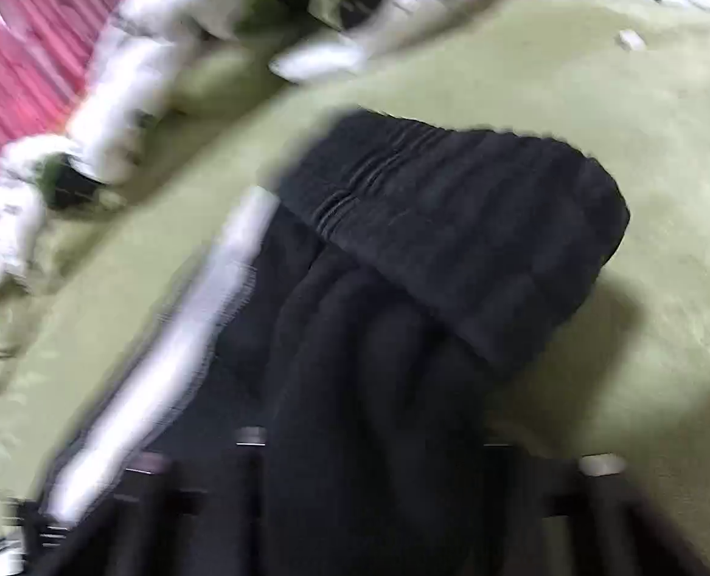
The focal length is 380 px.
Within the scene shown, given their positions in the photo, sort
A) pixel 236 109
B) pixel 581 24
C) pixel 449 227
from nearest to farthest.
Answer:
pixel 449 227, pixel 581 24, pixel 236 109

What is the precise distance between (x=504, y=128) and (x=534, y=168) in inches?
4.91

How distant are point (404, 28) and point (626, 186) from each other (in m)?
0.321

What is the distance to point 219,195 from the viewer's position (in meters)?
0.356

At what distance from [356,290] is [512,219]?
1.78 inches

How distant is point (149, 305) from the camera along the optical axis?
300mm

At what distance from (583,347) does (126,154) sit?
0.606 metres

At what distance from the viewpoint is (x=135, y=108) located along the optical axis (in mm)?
414

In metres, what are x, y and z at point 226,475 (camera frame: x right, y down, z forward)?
(-0.028, 0.040, 0.070)

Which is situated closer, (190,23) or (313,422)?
(313,422)

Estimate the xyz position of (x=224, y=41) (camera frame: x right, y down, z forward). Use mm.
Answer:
(-187, -342, 422)

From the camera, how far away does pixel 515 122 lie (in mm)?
189

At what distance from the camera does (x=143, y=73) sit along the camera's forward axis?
0.396 m

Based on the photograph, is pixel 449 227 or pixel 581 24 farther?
pixel 581 24

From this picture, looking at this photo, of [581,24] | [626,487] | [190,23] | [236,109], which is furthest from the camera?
[236,109]

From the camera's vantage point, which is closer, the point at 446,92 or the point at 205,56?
the point at 446,92

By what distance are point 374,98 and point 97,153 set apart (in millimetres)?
418

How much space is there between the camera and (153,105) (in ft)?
1.410

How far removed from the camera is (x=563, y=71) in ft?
0.643

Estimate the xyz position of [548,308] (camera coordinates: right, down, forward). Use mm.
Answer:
(45, 5, 80)

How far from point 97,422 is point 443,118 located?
12.24 inches

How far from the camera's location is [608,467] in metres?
0.065

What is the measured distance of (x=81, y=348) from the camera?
1.153ft
